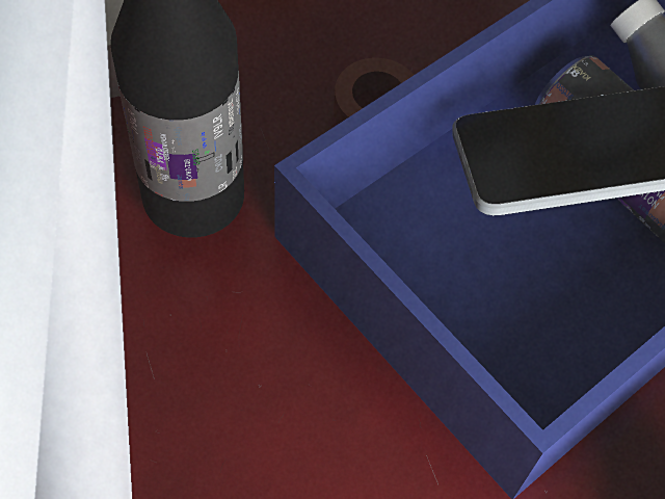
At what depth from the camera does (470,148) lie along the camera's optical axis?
0.59 metres

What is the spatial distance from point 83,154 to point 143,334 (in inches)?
13.12

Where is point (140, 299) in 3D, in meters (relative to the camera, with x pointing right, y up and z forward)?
(-0.107, -0.028, 0.613)

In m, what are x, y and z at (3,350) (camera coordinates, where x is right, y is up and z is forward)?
(-0.068, -0.021, 0.230)

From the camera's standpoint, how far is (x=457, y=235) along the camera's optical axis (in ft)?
2.10

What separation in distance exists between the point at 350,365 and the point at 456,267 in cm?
8.6

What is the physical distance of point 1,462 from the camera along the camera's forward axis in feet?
0.76

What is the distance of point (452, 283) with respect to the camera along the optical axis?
0.62 meters

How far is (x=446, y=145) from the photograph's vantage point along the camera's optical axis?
67.0 cm

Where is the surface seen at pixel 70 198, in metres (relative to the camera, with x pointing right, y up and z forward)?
(-0.067, 0.013, 0.283)

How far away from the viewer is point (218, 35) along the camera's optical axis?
510 mm

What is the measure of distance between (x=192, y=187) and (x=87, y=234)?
0.29 metres

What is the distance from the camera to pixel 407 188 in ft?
2.14

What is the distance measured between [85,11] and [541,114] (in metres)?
0.39

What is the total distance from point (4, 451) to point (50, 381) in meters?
0.09

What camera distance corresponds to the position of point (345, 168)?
2.011ft

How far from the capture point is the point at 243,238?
2.083 ft
